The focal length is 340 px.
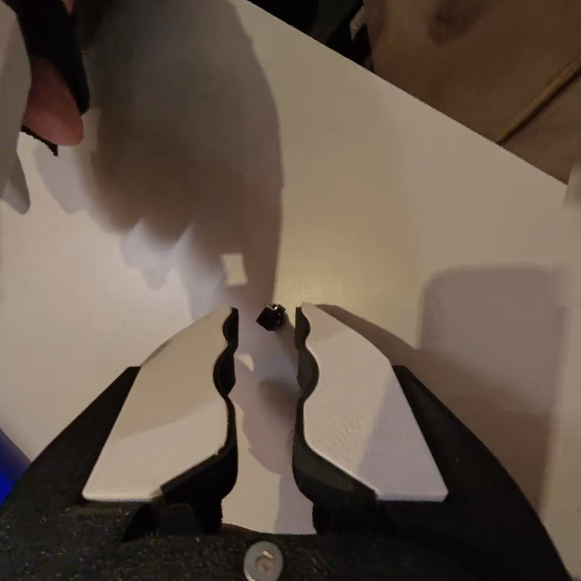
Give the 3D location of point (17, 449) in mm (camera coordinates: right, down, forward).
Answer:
(-173, 101, 189)

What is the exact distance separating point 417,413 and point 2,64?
0.358 ft

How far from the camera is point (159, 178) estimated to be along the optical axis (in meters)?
0.18

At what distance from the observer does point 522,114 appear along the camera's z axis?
0.580 ft

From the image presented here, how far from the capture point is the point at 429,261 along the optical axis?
148 millimetres

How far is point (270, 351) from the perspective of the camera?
16.0cm

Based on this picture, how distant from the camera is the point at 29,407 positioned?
0.19m

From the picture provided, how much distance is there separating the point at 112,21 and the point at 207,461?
0.23m

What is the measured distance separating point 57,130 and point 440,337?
0.15 meters

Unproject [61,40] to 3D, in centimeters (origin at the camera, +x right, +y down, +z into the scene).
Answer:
(-5.9, -6.3, 9.2)

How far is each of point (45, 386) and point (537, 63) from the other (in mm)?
298

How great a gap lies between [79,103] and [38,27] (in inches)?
0.66

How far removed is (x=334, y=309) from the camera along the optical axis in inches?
6.10

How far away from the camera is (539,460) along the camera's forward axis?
0.13 meters

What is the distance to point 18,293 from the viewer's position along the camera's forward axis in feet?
0.65

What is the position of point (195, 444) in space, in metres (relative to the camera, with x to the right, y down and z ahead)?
(-0.020, 0.033, 0.067)

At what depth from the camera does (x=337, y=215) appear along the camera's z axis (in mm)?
159
